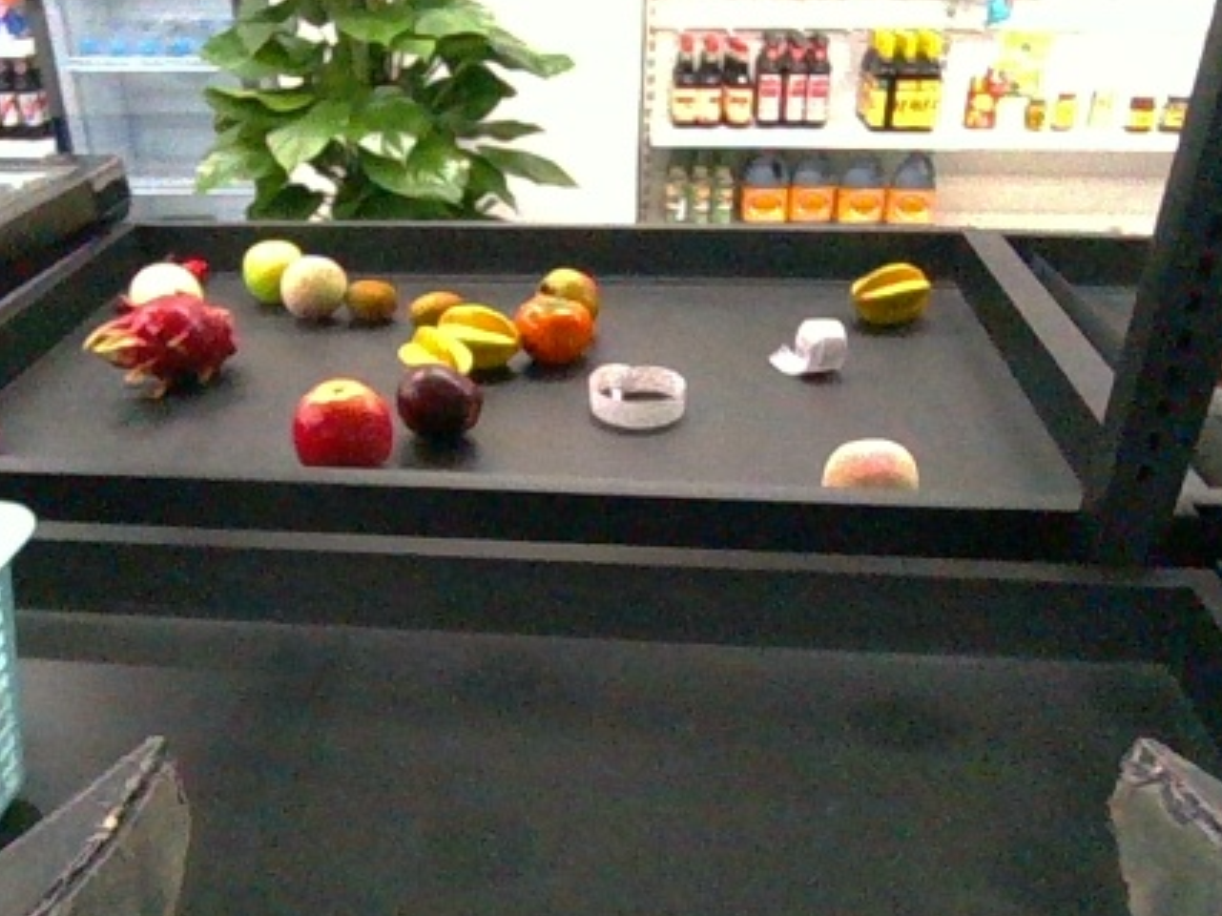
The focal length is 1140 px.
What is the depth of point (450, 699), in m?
0.775
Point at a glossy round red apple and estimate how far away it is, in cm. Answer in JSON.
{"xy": [436, 399], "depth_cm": 108.4}
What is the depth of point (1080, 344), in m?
1.110
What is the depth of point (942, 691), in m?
0.772
